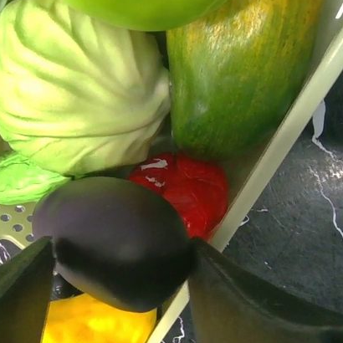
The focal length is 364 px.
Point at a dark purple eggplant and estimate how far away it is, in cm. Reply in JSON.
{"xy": [111, 224], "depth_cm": 12.6}
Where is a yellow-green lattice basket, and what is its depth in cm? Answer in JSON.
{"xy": [289, 134], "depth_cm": 11.1}
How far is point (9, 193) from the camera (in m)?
0.265
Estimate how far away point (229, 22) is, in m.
0.131
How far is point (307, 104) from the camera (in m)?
0.104
